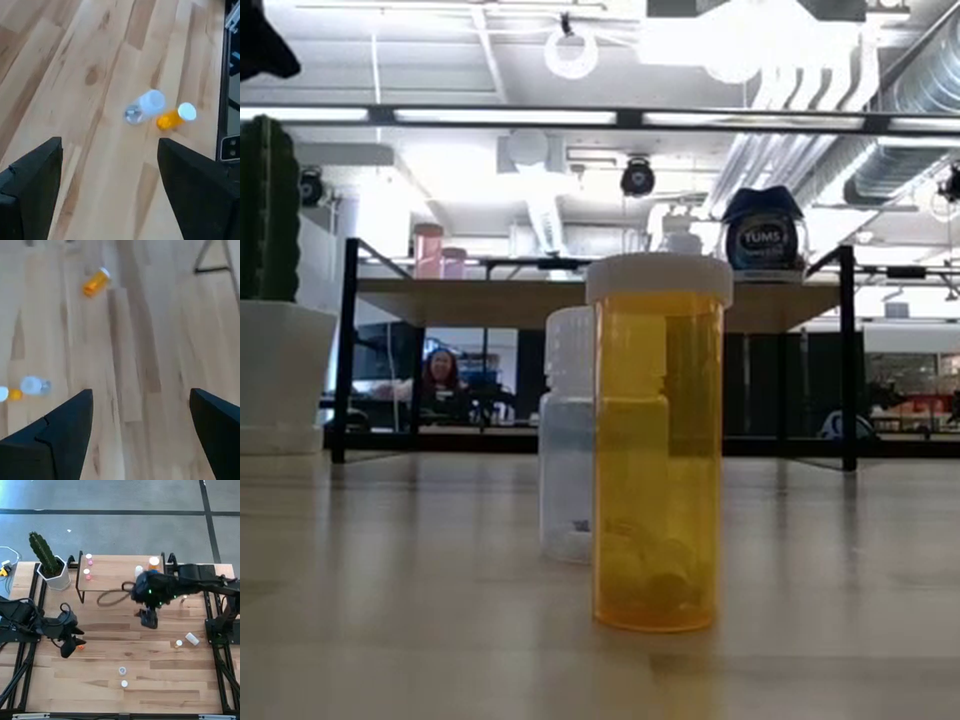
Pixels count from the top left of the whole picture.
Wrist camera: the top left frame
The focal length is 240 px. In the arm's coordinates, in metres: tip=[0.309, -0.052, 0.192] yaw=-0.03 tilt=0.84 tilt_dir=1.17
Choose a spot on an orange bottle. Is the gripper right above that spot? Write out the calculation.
Orange bottle: at (173, 116)
Going straight down, the gripper lands at: (35, 189)
Error right in the picture ~ 0.184 m
Error up in the picture ~ 0.105 m
Picture right, in the arm's axes = (cos(yaw), sin(yaw)) = (cos(-0.03), sin(-0.03)) = (1.000, -0.030)
Picture up, in the arm's axes = (-sin(yaw), cos(yaw)) = (0.030, 1.000)
Move = error right * picture right + error up * picture up = 0.184 * (1.000, -0.030) + 0.105 * (0.030, 1.000) = (0.187, 0.099) m
Target = tip + move = (0.309, -0.052) + (0.187, 0.099) = (0.496, 0.047) m
Length of the move = sqrt(0.187**2 + 0.099**2) = 0.212 m
Lined up (within 0.02 m)? 0.212 >= 0.02, so no
